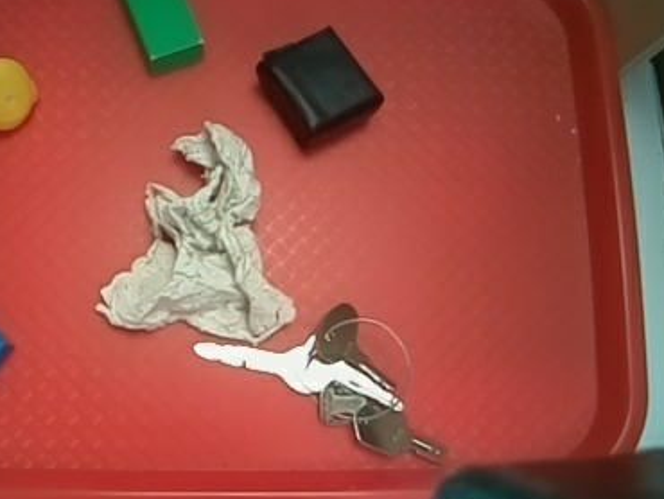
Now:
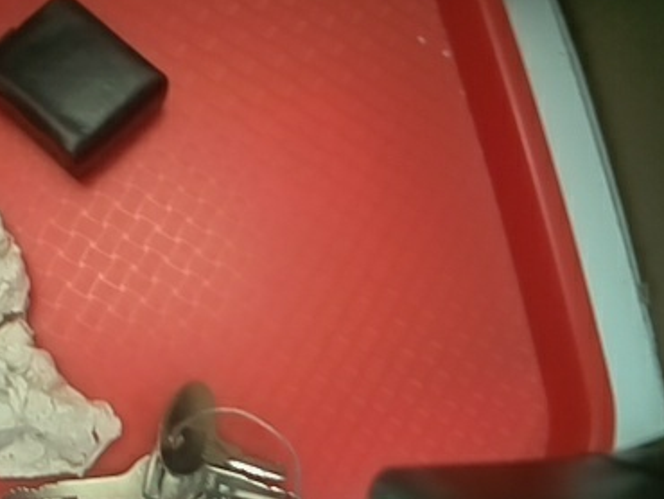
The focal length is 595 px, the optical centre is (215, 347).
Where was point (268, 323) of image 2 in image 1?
[407, 280]
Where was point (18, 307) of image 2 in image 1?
[251, 217]
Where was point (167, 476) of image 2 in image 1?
[314, 362]
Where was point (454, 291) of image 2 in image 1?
[545, 295]
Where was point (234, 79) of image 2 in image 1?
[422, 113]
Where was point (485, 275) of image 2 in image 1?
[569, 290]
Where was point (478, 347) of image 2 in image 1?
[553, 339]
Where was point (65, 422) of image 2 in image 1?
[264, 297]
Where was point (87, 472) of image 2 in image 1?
[259, 344]
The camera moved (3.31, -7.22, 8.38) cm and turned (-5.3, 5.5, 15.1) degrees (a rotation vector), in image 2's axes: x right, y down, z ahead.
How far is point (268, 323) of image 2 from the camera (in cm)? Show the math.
Match in image 1: (407, 280)
Lens distortion: small
With the camera's turn undone = (407, 280) rotated by (5.3, -5.5, -15.1) degrees = (318, 186)
Shift in y = 186 - 323 = -137 px
Pixels from centre = 186 - 347 = -161 px
Depth = (focal length × move down - pixels from centre × move ahead) / shift = (595 × (-7.22) - (-161) × 8.38) / (-137) = (-4295.9 - (-1349.18)) / (-137) = -2946.72 / (-137) = 21.5 cm
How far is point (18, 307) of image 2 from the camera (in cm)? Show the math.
Match in image 1: (251, 217)
Lens distortion: small
With the camera's turn undone = (251, 217) rotated by (5.3, -5.5, -15.1) degrees = (151, 161)
Shift in y = 161 - 307 = -146 px
Pixels from centre = 161 - 347 = -186 px
Depth = (focal length × move down - pixels from centre × move ahead) / shift = (595 × (-7.22) - (-186) × 8.38) / (-146) = (-4295.9 - (-1558.68)) / (-146) = -2737.22 / (-146) = 18.7 cm
